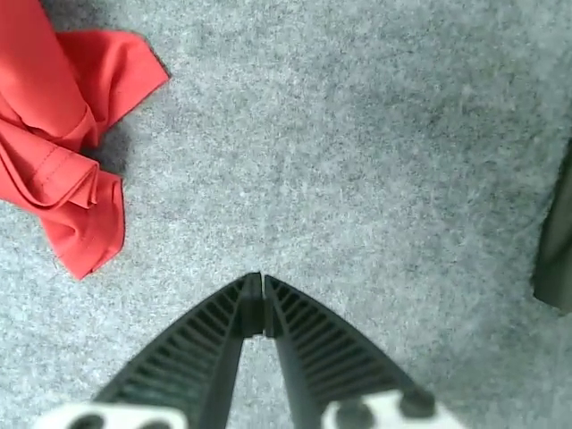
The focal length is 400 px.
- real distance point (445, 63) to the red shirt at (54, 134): 20.5 cm
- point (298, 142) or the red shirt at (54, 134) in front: The red shirt at (54, 134)
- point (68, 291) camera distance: 25.5 cm
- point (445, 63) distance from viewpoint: 21.9 cm
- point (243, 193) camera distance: 23.7 cm
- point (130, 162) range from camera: 23.7 cm
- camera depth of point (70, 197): 20.5 cm
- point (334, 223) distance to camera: 23.8 cm
